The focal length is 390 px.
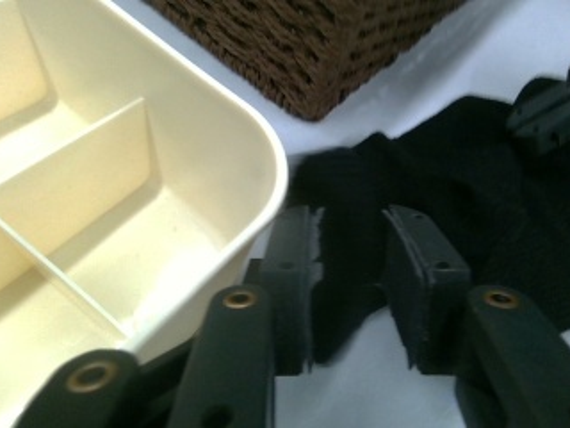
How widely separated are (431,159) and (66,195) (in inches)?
6.73

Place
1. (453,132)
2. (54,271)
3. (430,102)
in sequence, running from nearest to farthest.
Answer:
(54,271)
(453,132)
(430,102)

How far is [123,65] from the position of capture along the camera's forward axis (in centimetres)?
12.9

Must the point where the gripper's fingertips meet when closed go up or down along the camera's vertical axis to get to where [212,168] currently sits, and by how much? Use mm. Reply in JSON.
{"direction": "up", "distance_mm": 23}

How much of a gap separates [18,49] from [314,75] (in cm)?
12.0

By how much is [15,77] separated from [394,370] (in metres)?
0.20

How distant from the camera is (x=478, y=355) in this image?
0.06 m

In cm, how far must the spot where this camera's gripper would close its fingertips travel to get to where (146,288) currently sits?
8.2

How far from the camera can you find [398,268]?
0.09 m

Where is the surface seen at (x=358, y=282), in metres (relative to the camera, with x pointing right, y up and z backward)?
(0.031, -0.029, -0.161)

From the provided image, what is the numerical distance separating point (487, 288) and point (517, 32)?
0.33 meters

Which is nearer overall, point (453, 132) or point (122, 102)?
point (122, 102)

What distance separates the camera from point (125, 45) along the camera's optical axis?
0.395 feet

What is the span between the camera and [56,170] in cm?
12.4

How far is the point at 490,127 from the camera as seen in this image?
0.23m

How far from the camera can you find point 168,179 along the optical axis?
16.7 cm

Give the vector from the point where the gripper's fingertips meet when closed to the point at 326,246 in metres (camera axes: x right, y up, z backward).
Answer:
(0.001, -0.007, -0.055)

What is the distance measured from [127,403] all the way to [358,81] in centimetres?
20.7

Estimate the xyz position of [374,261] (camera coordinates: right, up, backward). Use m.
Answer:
(0.038, -0.020, -0.162)

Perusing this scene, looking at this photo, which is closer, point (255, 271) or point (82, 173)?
point (255, 271)

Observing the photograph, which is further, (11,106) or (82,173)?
(11,106)

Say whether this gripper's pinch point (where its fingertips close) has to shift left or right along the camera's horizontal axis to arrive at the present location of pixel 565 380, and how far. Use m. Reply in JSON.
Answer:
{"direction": "right", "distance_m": 0.020}

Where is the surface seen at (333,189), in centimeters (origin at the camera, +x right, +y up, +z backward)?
(2.3, 1.1, -17.6)

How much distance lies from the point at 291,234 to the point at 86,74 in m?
0.11

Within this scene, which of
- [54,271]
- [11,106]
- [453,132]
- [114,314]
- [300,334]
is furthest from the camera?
[453,132]

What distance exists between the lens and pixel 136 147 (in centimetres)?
15.0

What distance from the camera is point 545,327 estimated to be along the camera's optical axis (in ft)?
0.19
